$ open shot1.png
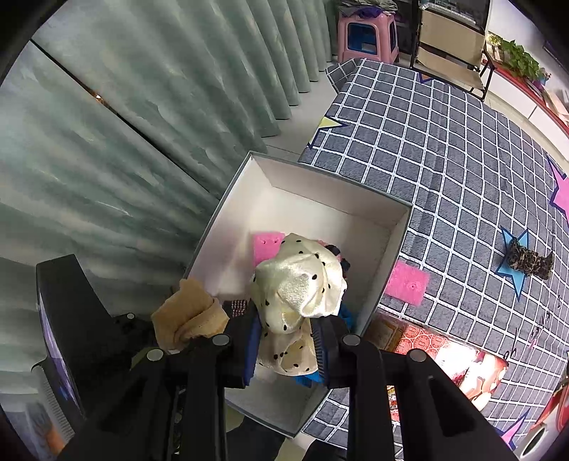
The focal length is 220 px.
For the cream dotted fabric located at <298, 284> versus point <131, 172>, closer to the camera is the cream dotted fabric located at <298, 284>.
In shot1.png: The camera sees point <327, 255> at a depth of 117 mm.
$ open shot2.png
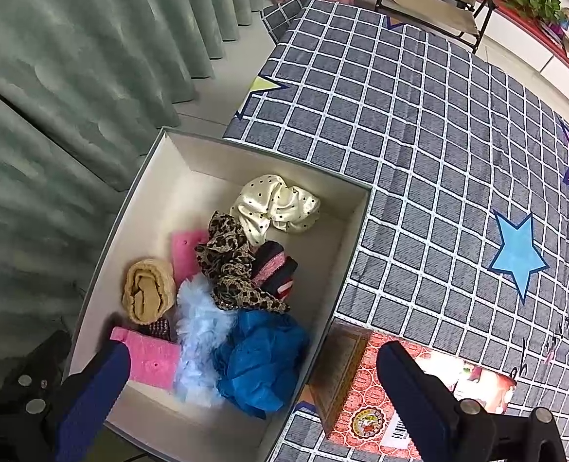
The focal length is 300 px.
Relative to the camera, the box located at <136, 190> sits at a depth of 252 mm.
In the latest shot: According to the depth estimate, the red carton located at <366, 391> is 159 mm from the camera.
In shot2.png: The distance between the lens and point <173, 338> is 288 mm.
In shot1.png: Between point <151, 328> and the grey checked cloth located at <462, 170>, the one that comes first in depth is point <151, 328>.
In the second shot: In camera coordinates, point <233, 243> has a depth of 259 mm.
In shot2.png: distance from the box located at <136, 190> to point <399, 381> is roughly 256 mm
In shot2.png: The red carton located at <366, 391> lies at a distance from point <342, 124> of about 317 mm.
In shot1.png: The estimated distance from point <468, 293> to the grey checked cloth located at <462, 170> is 205 mm.
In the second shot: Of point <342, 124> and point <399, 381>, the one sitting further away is point <342, 124>.
